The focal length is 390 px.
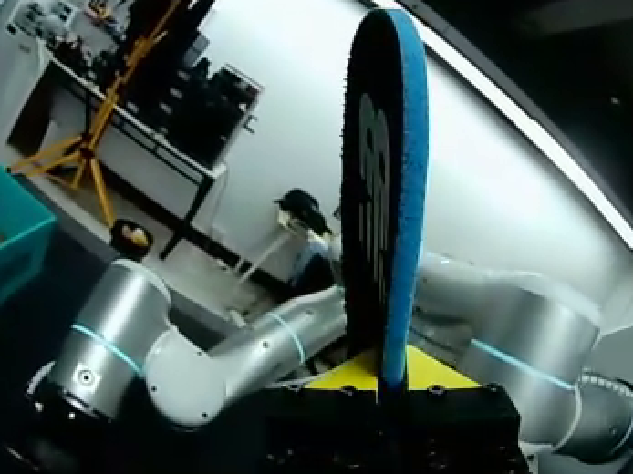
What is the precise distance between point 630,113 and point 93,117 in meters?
4.822

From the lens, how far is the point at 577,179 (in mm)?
3138

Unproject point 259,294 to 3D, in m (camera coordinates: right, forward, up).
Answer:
(-0.502, 3.333, -0.501)

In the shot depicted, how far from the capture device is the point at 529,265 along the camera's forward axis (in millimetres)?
3592

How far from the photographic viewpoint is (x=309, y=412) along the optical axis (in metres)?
0.081

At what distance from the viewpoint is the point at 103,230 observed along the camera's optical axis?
2.403m

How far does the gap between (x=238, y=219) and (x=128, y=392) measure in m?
2.841

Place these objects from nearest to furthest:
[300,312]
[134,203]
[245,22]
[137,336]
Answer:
[137,336], [300,312], [245,22], [134,203]

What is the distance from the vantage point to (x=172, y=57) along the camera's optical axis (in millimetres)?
2277

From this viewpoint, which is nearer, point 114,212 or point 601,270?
point 114,212

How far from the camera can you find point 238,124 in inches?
103.23

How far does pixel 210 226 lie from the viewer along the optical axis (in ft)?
10.415

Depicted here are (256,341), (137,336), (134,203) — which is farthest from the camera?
(134,203)

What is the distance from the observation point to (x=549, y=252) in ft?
11.768

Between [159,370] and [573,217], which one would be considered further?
[573,217]

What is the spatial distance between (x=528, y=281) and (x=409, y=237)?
1.008 feet

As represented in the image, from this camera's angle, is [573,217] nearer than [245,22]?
No

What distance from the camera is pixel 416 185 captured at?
82 mm

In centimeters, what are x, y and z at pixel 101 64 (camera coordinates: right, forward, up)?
(-170.3, 238.7, 121.3)

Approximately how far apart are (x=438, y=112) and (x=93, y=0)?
3344 mm

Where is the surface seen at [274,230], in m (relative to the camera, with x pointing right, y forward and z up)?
(-0.354, 3.231, 0.050)

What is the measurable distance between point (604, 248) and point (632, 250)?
0.622 metres

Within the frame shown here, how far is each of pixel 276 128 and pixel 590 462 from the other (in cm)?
298.1
